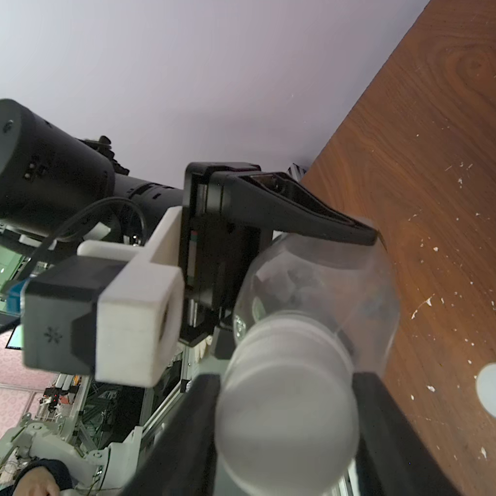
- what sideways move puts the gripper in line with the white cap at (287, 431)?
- right: 0.1 in
